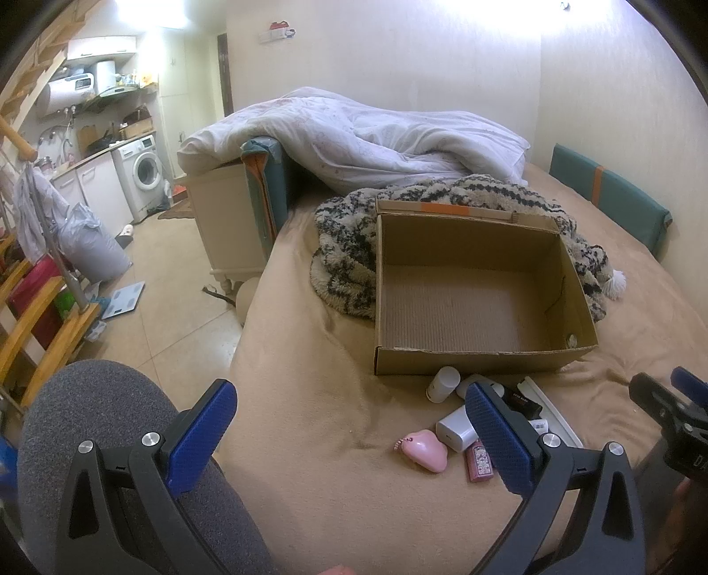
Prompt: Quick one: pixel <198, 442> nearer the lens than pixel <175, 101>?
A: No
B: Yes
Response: B

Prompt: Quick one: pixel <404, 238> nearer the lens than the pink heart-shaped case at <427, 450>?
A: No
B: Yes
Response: A

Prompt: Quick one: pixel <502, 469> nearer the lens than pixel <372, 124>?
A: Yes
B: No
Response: A

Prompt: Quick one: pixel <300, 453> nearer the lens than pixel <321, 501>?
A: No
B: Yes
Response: A

